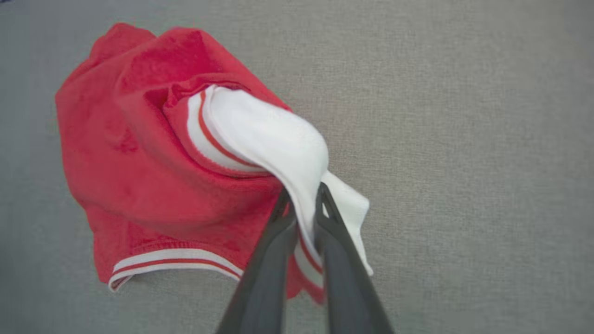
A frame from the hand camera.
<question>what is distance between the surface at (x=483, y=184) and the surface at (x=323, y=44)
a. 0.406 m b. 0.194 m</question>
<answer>b. 0.194 m</answer>
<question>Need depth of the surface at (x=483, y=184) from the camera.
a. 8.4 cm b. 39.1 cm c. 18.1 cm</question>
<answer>c. 18.1 cm</answer>
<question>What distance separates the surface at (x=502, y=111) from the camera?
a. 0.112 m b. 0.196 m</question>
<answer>b. 0.196 m</answer>
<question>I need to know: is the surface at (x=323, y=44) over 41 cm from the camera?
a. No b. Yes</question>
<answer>a. No</answer>
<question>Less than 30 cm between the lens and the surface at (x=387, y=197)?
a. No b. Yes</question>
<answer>b. Yes</answer>
